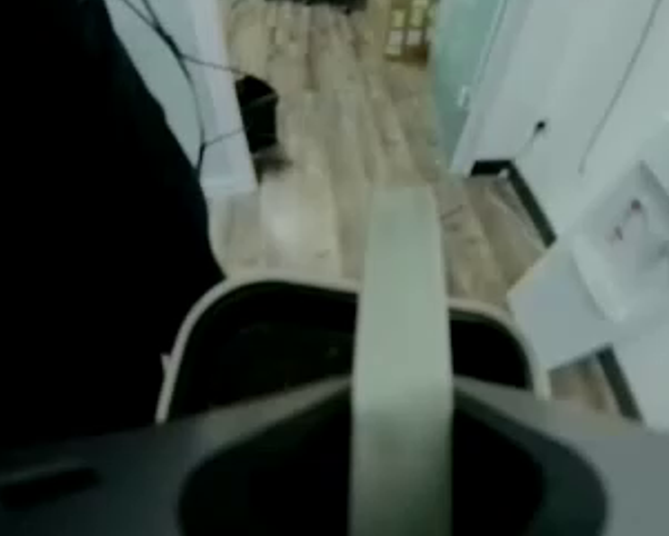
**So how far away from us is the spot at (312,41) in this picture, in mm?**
2086 millimetres

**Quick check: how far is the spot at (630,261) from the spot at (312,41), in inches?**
93.6 inches

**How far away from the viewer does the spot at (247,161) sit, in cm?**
125.7 centimetres

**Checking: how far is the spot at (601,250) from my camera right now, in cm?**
62.1 centimetres

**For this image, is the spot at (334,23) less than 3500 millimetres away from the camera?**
yep

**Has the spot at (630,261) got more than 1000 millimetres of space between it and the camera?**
nope

